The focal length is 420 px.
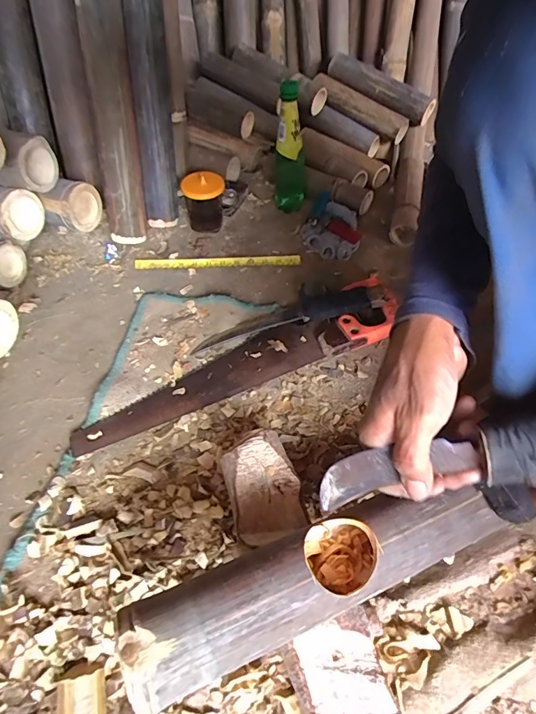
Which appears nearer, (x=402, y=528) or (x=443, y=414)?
(x=443, y=414)

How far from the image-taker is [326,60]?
0.92m

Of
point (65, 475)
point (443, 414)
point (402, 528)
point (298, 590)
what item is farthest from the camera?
point (65, 475)

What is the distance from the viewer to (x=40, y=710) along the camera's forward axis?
14.40 inches

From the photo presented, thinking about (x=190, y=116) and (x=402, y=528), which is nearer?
(x=402, y=528)

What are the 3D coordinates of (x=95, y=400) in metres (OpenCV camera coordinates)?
(-0.231, 0.059, 0.560)

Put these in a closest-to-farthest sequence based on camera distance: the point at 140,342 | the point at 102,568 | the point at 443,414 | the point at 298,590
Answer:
1. the point at 443,414
2. the point at 298,590
3. the point at 102,568
4. the point at 140,342

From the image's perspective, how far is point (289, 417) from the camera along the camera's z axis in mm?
549

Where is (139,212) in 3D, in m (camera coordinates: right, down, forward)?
(-0.225, -0.253, 0.728)

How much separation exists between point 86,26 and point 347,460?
71.1 cm

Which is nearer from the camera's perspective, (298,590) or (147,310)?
(298,590)

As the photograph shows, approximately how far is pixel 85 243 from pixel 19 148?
22.7 centimetres

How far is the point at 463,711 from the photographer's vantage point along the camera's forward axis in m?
0.36

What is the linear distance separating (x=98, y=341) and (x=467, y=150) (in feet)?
1.85

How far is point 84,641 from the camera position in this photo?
394mm

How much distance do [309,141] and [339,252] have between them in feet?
1.03

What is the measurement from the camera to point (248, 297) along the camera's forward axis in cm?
69.3

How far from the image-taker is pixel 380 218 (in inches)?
33.77

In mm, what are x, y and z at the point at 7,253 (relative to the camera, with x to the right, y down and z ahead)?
(-423, -168, 676)

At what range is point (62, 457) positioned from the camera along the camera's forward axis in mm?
518

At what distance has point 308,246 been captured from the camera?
0.77m

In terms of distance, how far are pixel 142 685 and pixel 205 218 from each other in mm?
693

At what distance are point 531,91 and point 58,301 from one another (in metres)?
0.69
